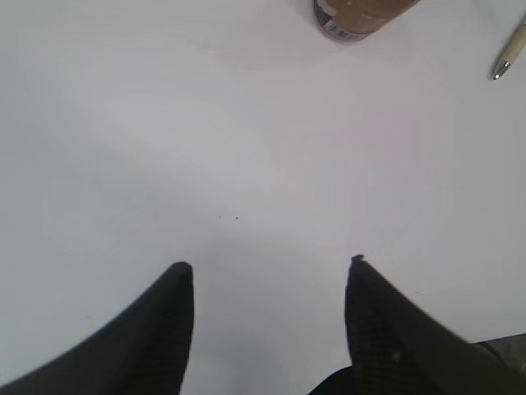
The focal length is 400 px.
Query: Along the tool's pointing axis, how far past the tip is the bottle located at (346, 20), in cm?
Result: around 19.3 cm
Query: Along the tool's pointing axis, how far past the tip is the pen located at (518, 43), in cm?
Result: around 26.1 cm
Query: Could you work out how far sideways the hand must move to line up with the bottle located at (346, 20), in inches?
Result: right by 2.1 in
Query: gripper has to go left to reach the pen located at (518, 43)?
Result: nope
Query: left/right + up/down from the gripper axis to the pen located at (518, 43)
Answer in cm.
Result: right by 21.0 cm, up by 6.0 cm
